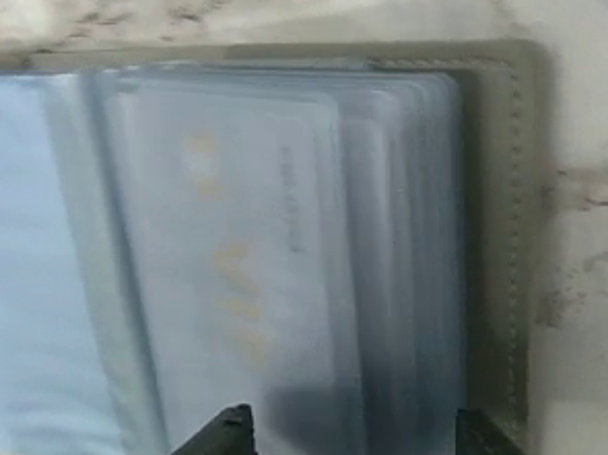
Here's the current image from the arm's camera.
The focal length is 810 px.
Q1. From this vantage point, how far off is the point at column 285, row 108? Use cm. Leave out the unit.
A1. 13.7

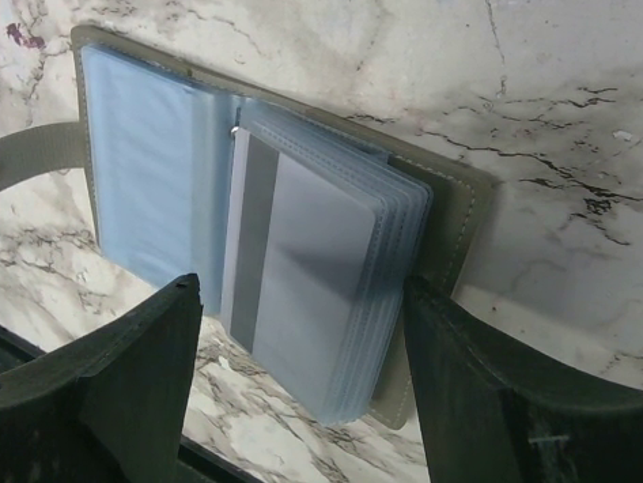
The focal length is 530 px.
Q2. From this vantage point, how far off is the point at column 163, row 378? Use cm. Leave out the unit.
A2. 11.3

